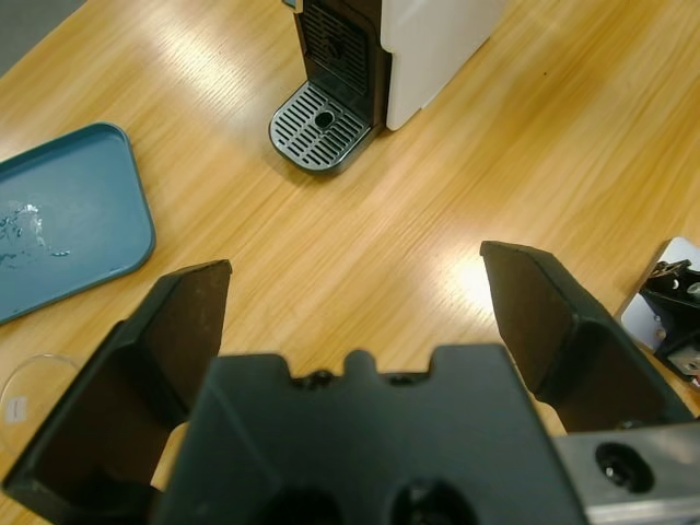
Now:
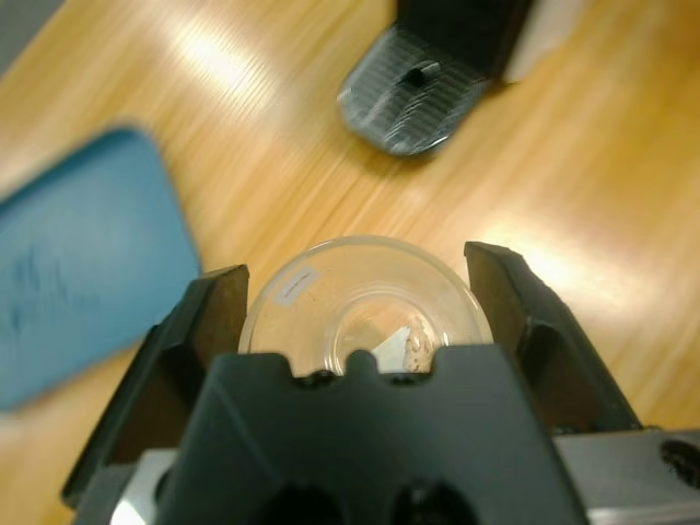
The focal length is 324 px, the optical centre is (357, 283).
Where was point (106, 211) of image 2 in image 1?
[82, 187]
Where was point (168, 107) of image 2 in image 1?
[142, 113]
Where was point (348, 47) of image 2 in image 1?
[285, 88]
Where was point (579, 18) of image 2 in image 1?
[449, 88]
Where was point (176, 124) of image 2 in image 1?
[147, 126]
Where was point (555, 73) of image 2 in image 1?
[425, 127]
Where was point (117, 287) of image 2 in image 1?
[84, 246]
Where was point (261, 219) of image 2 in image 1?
[205, 205]
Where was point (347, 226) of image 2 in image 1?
[268, 217]
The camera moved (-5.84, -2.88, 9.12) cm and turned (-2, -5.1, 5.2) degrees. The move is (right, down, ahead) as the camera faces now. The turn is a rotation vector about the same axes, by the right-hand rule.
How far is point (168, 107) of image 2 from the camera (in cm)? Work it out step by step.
In image 1: (142, 113)
Lens distortion: small
Corrected for the turn = (142, 113) rotated by (2, 5.1, -5.2) degrees = (164, 126)
Disparity in y = 126 - 107 = 19 px
Pixels from centre = 126 - 283 = -157 px
Depth = (focal length · move down - pixels from centre · move ahead) / disparity = (324 · (-2.88) - (-157) · 9.12) / 19 = (-933.12 - (-1431.84)) / 19 = 498.72 / 19 = 26.2 cm
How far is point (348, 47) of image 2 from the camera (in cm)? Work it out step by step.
In image 1: (285, 88)
Lens distortion: small
Corrected for the turn = (285, 88) rotated by (2, 5.1, -5.2) degrees = (296, 82)
Disparity in x = 296 - 348 = -52 px
Pixels from centre = 296 - 357 = -61 px
Depth = (focal length · move right - pixels from centre · move ahead) / disparity = (324 · (-5.84) - (-61) · 9.12) / (-52) = (-1892.16 - (-556.32)) / (-52) = -1335.84 / (-52) = 25.7 cm
